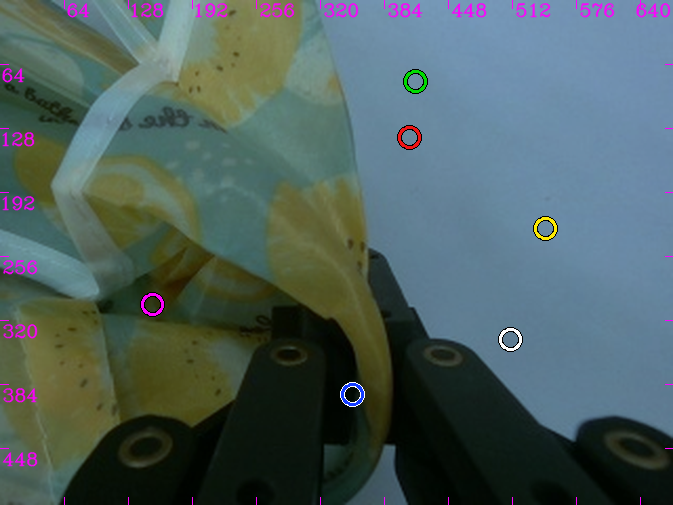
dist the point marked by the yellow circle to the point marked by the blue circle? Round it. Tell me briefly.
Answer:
Looks like 10 cm.
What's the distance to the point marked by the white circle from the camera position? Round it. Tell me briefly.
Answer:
14 cm from the camera.
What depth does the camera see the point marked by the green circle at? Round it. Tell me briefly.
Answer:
Somewhere near 16 cm.
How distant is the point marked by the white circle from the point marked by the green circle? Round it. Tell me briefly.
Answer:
Best guess: 9 cm.
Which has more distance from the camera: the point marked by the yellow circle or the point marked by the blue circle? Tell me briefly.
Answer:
I'd go with the point marked by the yellow circle.
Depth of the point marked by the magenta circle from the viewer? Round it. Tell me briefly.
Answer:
Its depth is about 11 cm.
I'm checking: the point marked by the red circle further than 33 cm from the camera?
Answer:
No
